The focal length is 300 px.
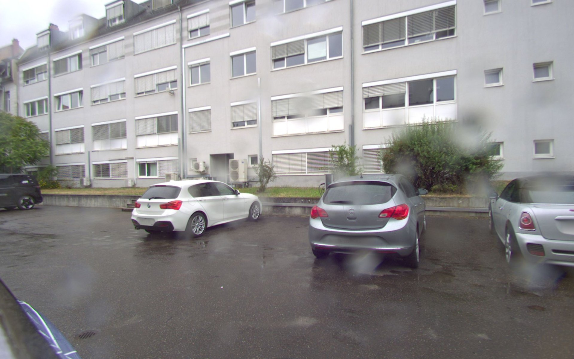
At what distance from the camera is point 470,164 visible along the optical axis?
8.95m

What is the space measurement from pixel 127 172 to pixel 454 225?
2223 centimetres

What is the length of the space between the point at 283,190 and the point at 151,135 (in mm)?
12283

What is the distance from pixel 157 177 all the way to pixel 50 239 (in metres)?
14.2

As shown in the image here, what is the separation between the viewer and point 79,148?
84.0 feet

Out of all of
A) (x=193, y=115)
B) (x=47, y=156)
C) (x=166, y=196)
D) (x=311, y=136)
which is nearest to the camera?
(x=166, y=196)

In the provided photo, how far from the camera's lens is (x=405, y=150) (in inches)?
397

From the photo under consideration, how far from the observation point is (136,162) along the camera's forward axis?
881 inches

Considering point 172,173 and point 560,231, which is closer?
point 560,231

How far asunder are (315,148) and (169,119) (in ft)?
36.4

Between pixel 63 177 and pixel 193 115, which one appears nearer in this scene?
pixel 193 115

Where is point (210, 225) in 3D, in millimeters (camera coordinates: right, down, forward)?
(-1937, 1220, 8007)

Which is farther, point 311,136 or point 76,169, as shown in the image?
point 76,169

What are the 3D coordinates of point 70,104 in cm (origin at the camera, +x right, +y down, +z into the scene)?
(-1854, -626, 2611)

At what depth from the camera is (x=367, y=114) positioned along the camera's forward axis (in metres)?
15.2

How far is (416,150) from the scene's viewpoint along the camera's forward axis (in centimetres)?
980

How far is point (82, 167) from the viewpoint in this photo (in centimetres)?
2534

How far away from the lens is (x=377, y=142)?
14.8 metres

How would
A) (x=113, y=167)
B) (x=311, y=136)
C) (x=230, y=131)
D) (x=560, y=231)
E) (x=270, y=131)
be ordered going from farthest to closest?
(x=113, y=167) > (x=230, y=131) > (x=270, y=131) > (x=311, y=136) > (x=560, y=231)

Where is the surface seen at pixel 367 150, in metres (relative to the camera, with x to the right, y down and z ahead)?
(4.36, -1.42, 15.27)

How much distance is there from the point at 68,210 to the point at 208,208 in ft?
37.7

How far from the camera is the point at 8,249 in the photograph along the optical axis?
22.0ft

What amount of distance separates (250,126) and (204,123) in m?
3.45
